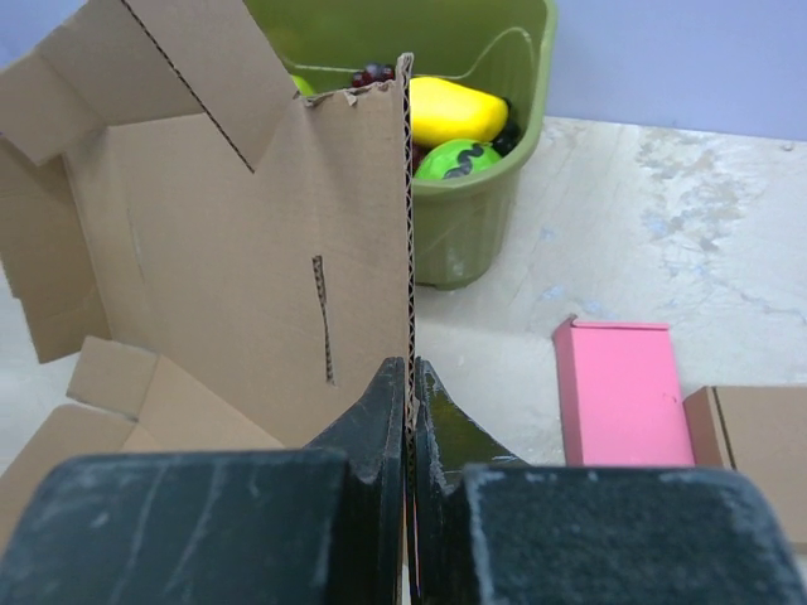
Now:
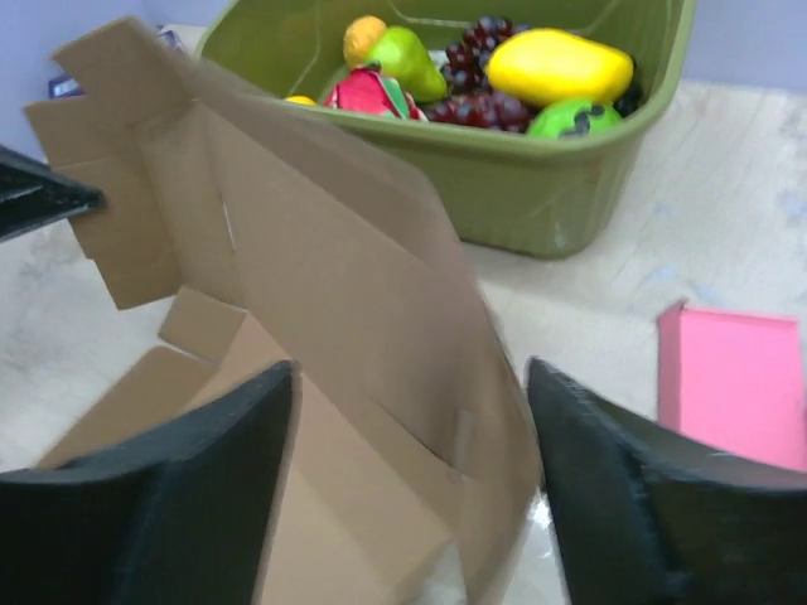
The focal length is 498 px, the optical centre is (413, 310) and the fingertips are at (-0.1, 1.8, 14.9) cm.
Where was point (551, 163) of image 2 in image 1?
[440, 201]
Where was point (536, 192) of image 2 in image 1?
[430, 228]
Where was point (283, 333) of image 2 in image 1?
[197, 368]
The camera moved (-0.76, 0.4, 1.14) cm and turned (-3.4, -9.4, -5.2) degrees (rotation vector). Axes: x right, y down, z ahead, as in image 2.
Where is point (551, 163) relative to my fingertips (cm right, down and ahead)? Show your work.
Same point in image 1: (440, 201)
Lens distortion: small, but the point shifts too little to triangulate reliably
Depth by eye ≈ 31.7 cm
Right of the camera = (x − centre x) × depth / focal length = (551 − 413) × 31.7 / 498 = 8.8 cm
Down from the camera = (y − centre y) × depth / focal length = (163 − 310) × 31.7 / 498 = -9.4 cm
From the fingertips = (right, down, depth) − fingertips = (8.8, -9.4, 31.7) − (-0.1, 1.8, 14.9) = (8.9, -11.2, 16.8) cm
Is that point where the fingertips would close? no
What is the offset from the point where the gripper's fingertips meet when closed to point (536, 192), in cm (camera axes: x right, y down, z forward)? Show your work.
Same point in image 1: (430, 228)
Lens distortion: small, but the point shifts too little to triangulate reliably
Depth by eye ≈ 35.1 cm
Right of the camera = (x − centre x) × depth / focal length = (536 − 413) × 35.1 / 498 = 8.7 cm
Down from the camera = (y − centre y) × depth / focal length = (192 − 310) × 35.1 / 498 = -8.3 cm
From the fingertips = (right, down, depth) − fingertips = (8.7, -8.3, 35.1) − (-0.1, 1.8, 14.9) = (8.8, -10.1, 20.2) cm
Is that point where the fingertips would close? no
